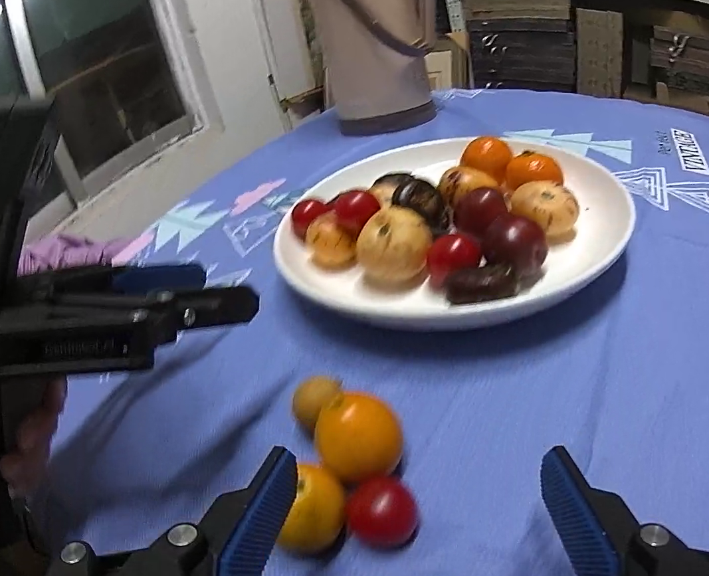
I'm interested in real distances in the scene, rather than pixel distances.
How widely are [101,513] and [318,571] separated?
0.477 feet

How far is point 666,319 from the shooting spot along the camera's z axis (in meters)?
0.184

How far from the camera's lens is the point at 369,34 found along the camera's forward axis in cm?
50.1

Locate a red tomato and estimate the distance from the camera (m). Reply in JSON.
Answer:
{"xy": [383, 511], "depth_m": 0.130}

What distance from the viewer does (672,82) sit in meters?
0.913

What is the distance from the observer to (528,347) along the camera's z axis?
0.654 feet

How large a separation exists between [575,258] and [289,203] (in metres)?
0.310

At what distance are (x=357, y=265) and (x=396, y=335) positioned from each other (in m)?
0.074

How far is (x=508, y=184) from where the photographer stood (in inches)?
11.69

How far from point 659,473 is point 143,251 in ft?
1.776

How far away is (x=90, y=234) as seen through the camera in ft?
3.757

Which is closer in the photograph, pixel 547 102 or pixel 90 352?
pixel 90 352

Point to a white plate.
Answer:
(604, 238)

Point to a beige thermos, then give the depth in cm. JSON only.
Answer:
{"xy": [375, 26], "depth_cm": 48.2}

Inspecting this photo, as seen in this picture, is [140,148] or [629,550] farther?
[140,148]

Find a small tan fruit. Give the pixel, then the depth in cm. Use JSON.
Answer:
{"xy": [315, 398], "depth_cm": 18.0}

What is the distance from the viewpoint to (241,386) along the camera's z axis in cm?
23.5

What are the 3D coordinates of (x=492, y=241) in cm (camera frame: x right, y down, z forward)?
(7.5, -2.7, 21.7)

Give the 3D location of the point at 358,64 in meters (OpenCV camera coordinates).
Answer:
(-0.006, -0.331, 0.541)

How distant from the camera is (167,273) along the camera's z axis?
0.233 metres

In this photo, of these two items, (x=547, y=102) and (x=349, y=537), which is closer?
(x=349, y=537)
